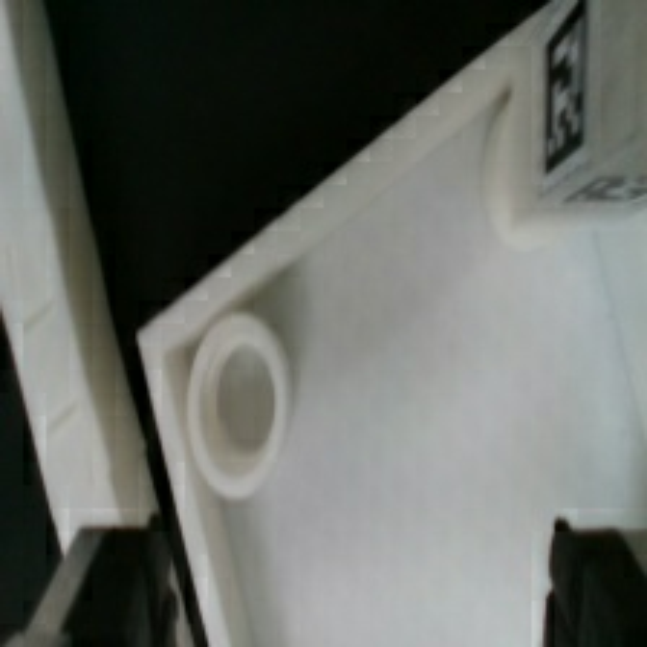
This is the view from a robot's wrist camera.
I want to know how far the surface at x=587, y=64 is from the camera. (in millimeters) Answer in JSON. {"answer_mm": 106}
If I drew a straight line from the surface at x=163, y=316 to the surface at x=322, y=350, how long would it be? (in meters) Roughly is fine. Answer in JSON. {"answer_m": 0.06}
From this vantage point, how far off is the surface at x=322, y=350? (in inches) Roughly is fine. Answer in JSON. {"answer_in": 7}
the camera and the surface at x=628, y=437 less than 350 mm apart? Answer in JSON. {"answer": true}
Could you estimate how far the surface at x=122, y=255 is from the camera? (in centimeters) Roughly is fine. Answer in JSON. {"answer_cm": 18}
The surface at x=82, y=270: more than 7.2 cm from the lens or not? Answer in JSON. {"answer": true}
